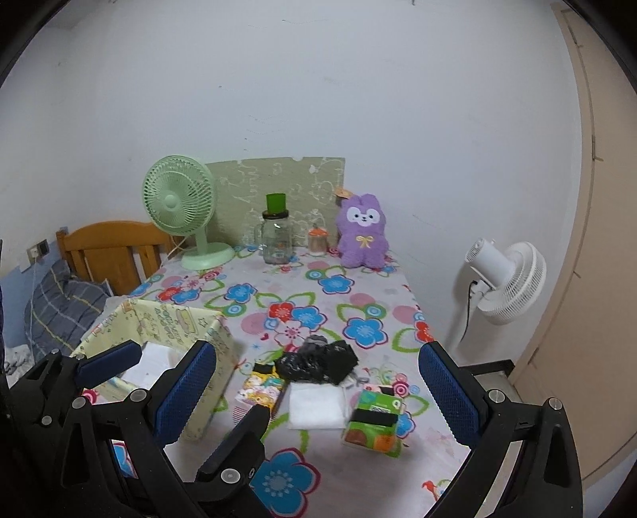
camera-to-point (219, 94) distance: 577 mm
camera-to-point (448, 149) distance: 621 mm
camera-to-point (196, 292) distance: 540 mm
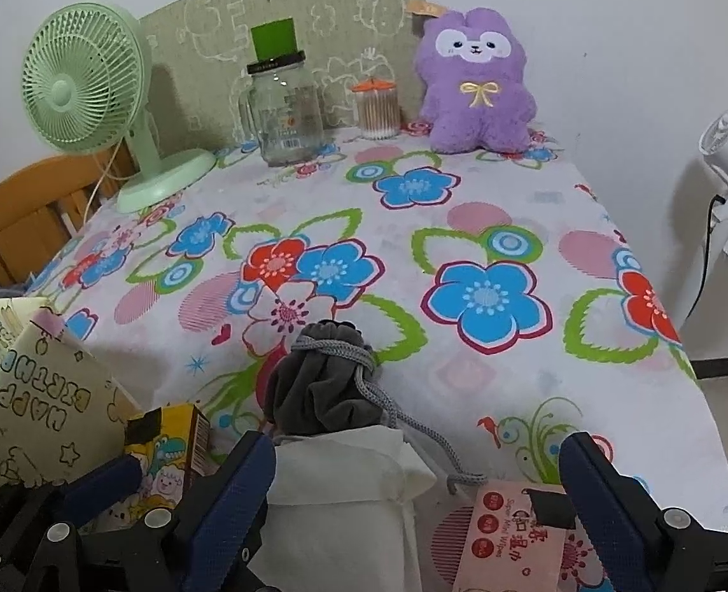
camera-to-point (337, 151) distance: 487 mm
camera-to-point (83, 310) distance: 326 mm
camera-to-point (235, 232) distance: 366 mm
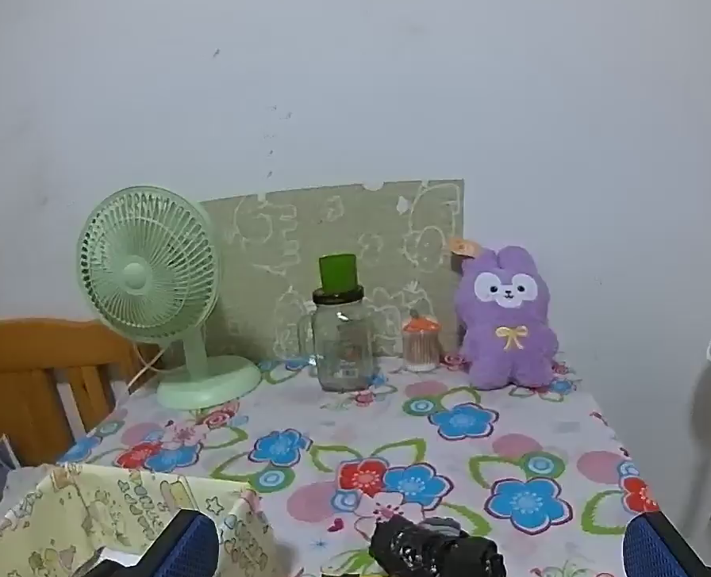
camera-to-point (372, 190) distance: 769 mm
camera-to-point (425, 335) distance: 707 mm
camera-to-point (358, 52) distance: 720 mm
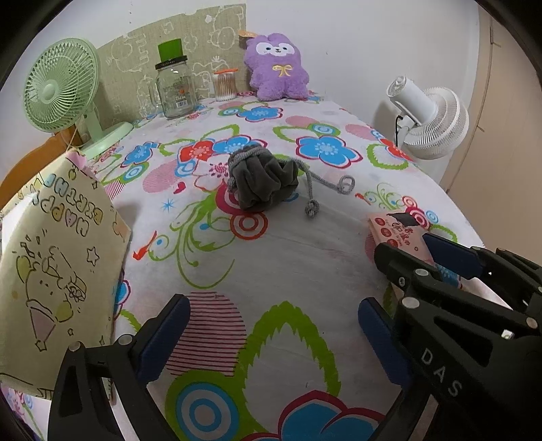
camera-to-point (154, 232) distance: 164 mm
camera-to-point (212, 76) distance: 425 mm
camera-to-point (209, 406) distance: 83 mm
